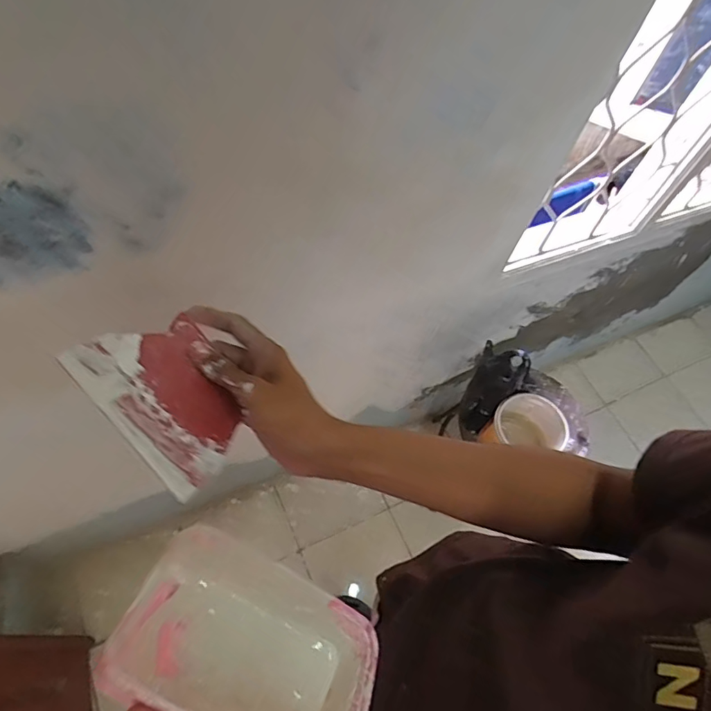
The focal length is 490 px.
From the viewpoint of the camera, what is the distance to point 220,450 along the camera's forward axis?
0.360 meters

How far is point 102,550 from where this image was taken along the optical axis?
4.455 feet

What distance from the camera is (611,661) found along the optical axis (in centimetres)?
25.9

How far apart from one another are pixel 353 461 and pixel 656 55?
1.334 meters

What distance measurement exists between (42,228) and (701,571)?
0.608 metres

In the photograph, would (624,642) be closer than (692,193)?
Yes

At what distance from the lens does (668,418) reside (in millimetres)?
1864

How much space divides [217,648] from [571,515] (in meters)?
0.301

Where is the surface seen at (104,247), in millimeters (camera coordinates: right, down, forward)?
(-283, -122, 553)

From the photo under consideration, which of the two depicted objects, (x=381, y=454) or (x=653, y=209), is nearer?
(x=381, y=454)

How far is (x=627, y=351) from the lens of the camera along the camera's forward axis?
1960 millimetres

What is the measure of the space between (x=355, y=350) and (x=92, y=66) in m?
0.780

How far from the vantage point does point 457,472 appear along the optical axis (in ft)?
1.280

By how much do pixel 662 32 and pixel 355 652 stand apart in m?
1.531

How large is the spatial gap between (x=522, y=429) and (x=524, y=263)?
1.361 feet

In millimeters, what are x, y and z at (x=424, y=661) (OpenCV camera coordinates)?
(57, 253, 406)

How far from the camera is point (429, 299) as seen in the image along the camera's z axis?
106.0cm

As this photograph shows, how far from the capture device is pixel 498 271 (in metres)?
1.063

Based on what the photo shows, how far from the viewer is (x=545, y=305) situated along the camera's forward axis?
1319 millimetres

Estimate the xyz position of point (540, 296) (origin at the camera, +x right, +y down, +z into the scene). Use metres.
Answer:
(0.474, -0.152, 1.258)

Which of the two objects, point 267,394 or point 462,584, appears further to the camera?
point 462,584

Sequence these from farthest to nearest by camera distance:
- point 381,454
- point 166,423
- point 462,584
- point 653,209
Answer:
point 653,209, point 462,584, point 381,454, point 166,423

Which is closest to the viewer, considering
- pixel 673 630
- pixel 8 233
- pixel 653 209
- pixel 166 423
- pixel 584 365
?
pixel 673 630
